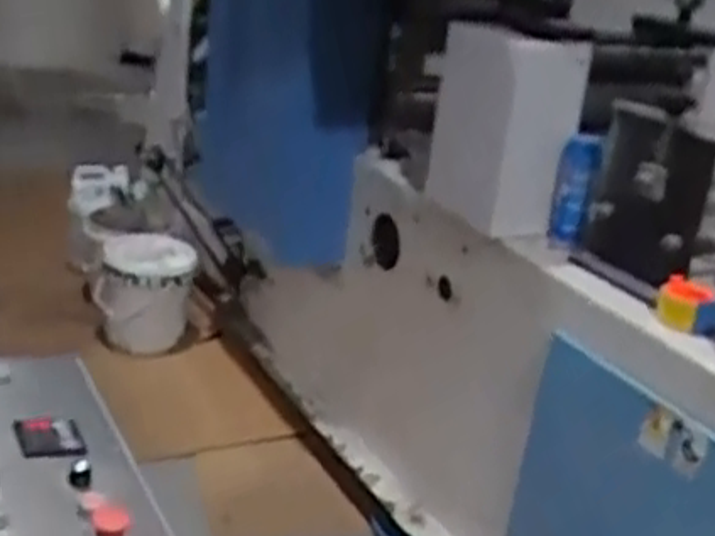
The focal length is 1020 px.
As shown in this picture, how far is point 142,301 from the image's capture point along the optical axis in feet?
8.731

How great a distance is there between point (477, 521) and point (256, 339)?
2.770ft

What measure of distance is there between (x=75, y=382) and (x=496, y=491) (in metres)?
1.004

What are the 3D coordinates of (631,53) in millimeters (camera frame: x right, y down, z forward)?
(508, -398, 1903)

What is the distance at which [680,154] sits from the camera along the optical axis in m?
1.596

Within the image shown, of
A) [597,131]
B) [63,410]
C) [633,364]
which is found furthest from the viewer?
[597,131]

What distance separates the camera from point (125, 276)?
8.505 feet

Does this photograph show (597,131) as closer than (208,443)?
Yes

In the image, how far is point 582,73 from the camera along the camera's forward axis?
1779 millimetres

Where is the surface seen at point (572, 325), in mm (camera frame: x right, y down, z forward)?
(342, 92, 1628)

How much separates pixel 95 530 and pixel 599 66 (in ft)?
3.930

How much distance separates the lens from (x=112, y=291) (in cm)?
256.3

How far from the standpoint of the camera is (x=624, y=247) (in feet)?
5.371

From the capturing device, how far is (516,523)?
1.683m

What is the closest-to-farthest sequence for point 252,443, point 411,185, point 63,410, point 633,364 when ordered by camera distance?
point 63,410 < point 633,364 < point 411,185 < point 252,443

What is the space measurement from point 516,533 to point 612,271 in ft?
1.506

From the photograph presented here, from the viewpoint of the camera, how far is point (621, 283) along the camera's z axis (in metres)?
1.626

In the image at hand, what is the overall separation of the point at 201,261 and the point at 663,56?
1.343 metres

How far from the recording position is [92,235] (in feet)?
9.229

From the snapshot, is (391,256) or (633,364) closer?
(633,364)

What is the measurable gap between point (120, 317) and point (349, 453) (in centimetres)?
75.8

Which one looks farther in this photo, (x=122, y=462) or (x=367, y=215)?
(x=367, y=215)

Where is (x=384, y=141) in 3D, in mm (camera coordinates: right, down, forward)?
(58, -272, 2204)
